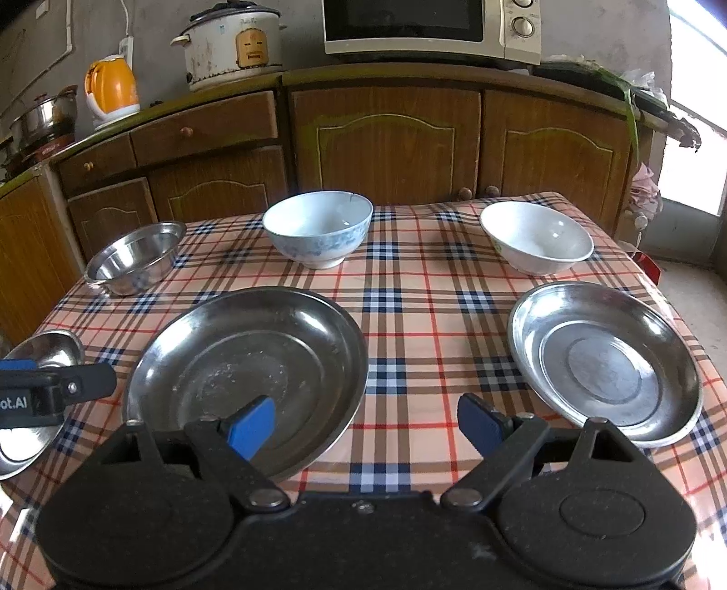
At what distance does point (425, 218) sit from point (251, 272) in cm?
26.4

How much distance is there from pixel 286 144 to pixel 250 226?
0.812ft

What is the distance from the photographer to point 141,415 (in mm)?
232

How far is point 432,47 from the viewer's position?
522 mm

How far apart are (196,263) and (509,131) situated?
2.035ft

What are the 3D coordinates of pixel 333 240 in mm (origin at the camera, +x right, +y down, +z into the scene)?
(-35, -82, 346)

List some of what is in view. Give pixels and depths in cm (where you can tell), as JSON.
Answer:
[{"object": "orange kettle", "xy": [111, 89]}, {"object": "microwave", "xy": [432, 27]}, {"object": "rice cooker", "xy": [231, 46], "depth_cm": 57.5}, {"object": "blue-patterned bowl", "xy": [317, 231]}, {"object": "large steel plate", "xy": [250, 368], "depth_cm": 28.9}, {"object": "checked tablecloth", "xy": [409, 295], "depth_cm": 36.2}]

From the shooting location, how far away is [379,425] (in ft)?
0.79

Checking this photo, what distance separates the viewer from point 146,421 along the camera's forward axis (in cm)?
23.1

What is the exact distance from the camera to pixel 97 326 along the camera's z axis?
34.0cm

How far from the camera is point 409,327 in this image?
1.062 ft

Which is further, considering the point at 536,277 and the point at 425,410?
the point at 536,277

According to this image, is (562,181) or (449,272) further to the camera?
(562,181)

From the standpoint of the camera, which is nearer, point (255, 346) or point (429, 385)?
point (429, 385)

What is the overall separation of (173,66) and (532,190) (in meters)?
1.27

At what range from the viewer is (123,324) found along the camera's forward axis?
0.34 meters

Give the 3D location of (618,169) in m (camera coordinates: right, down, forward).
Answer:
(0.578, -0.342, 0.559)

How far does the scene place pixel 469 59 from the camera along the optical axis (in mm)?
549
